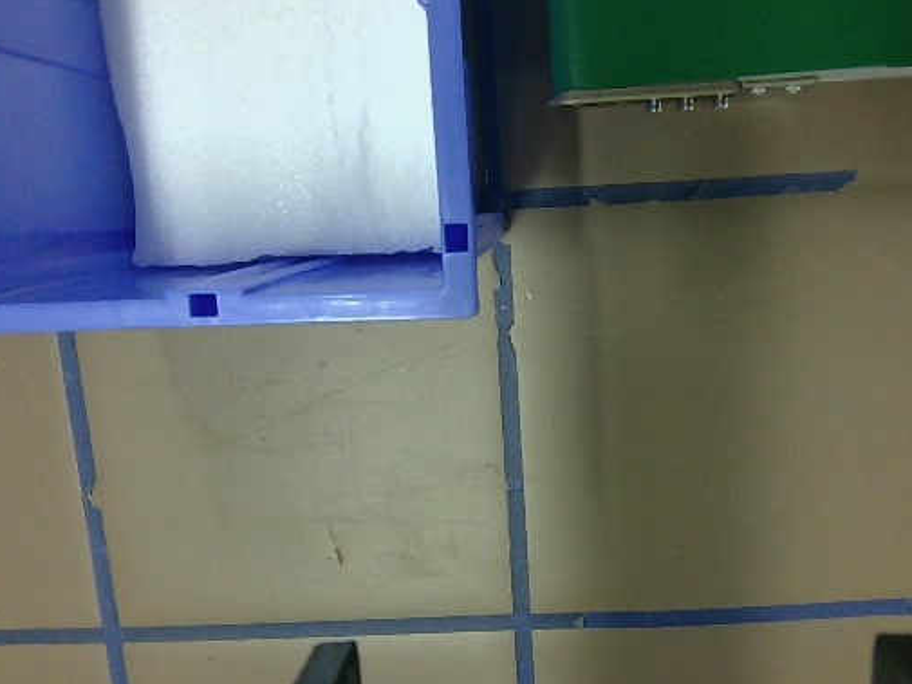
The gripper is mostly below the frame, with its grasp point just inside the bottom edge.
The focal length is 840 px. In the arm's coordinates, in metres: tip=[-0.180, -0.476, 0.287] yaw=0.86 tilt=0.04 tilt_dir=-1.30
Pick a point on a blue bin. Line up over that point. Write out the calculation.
Blue bin: at (47, 199)
Where the gripper would land: (583, 387)
Offset right in the image ≈ -0.229 m
Offset up in the image ≈ 0.102 m
Image right, in the arm's axes = (cos(yaw), sin(yaw)) = (cos(0.86), sin(0.86)) = (0.652, 0.758)
Image up, in the arm's axes = (-sin(yaw), cos(yaw)) = (-0.758, 0.652)
Move = offset right × image right + offset up × image up = -0.229 × (0.652, 0.758) + 0.102 × (-0.758, 0.652) = (-0.227, -0.107) m
New position = tip + move = (-0.180, -0.476) + (-0.227, -0.107) = (-0.407, -0.583) m
Length of the move = √((-0.227)² + (-0.107)²) = 0.251 m
Already lined up (within 0.02 m)? 0.251 ≥ 0.02, so no
